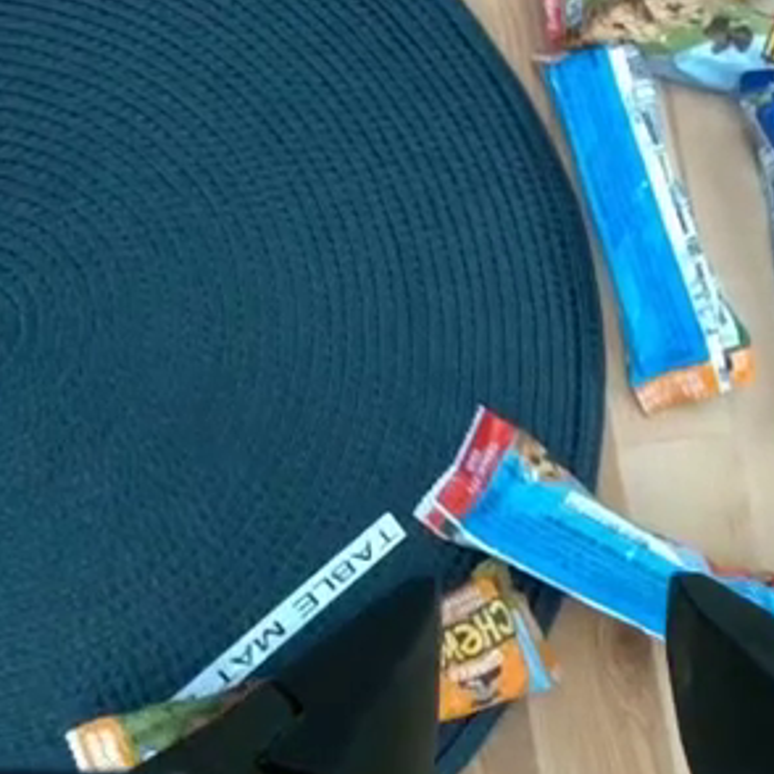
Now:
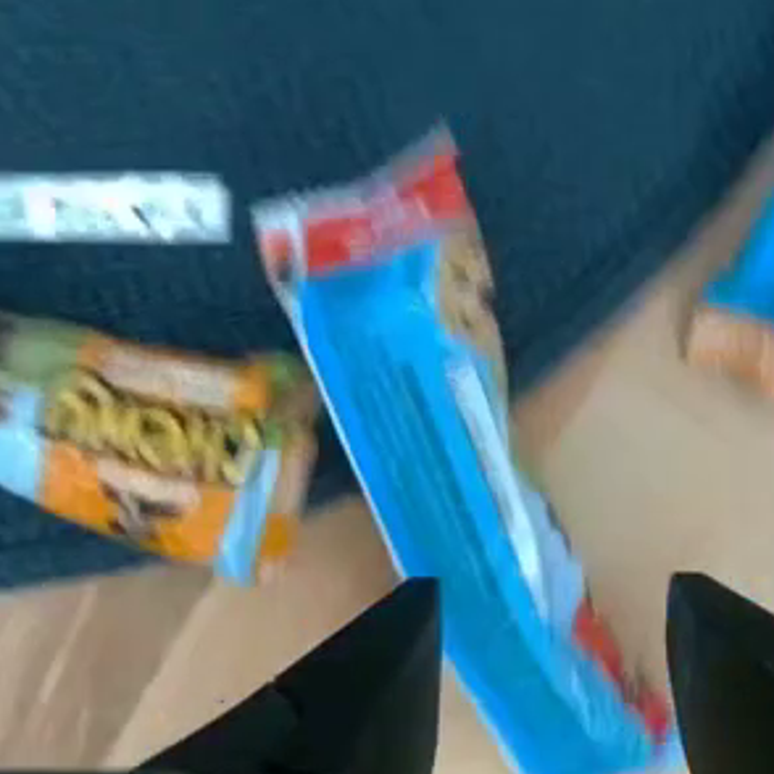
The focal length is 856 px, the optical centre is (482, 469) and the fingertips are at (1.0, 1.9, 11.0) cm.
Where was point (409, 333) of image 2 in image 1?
[534, 499]
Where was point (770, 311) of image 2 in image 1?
[666, 365]
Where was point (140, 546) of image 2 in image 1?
[494, 704]
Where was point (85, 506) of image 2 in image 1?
[458, 700]
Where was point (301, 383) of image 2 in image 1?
[498, 567]
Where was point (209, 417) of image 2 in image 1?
[479, 611]
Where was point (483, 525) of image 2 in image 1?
[635, 555]
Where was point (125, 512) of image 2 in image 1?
[475, 690]
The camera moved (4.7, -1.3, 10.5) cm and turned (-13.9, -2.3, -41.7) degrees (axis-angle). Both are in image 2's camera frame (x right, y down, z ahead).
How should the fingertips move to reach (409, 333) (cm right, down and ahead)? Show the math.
Match in image 1: (534, 499)
Lens distortion: small
Corrected for the turn = (534, 499) rotated by (13.9, 2.3, 41.7) degrees = (606, 347)
Parallax in x = 606 - 409 = 197 px
Pixels from centre = 606 - 482 = 124 px
Depth = (focal length * move right - pixels from centre * move ahead) / parallax = (856 * 4.7 - 124 * 10.5) / 197 = (4023.2 - 1302) / 197 = 2721.2 / 197 = 13.8 cm
Right of the camera = (x - centre x) * depth / focal length = (409 - 482) * 13.8 / 856 = -1.2 cm
Down from the camera = (y - centre y) * depth / focal length = (333 - 469) * 13.8 / 856 = -2.2 cm
Offset = (right, down, depth) - fingertips = (-1.2, -2.2, 13.8) - (1.0, 1.9, 11.0) = (-2.2, -4.1, 2.8) cm
Is that point where the fingertips would close? no
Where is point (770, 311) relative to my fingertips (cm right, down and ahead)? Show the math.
Match in image 1: (666, 365)
Lens distortion: small, but the shift is too small to rely on once the turn is undone
Depth ≈ 15.8 cm
Right of the camera = (x - centre x) * depth / focal length = (770 - 482) * 15.8 / 856 = 5.3 cm
Down from the camera = (y - centre y) * depth / focal length = (311 - 469) * 15.8 / 856 = -2.9 cm
Offset = (right, down, depth) - fingertips = (5.3, -2.9, 15.8) - (1.0, 1.9, 11.0) = (4.3, -4.8, 4.8) cm
Is that point where the fingertips would close? no
